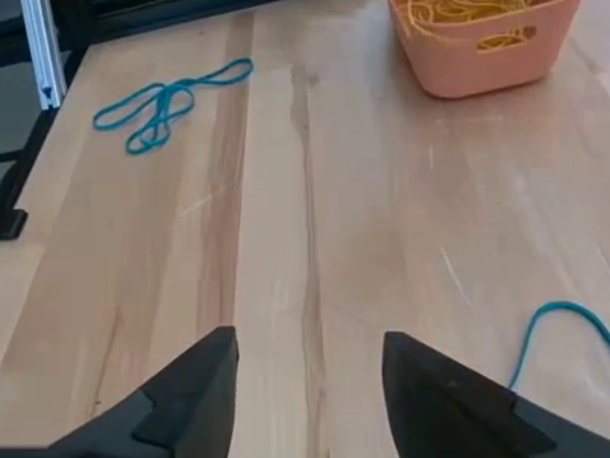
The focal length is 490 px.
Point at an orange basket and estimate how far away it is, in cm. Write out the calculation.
Position in the image: (463, 70)
Opposite edges: (402, 43), (562, 43)
Size in the image = 562 - 402 = 160 px
Real size: about 9.5 cm
Distance from the camera = focal length * real size / size in the image = 490 * 9.5 / 160 = 29.1 cm
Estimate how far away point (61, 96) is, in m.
0.46
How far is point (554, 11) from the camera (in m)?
0.28
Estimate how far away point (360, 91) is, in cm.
36.3
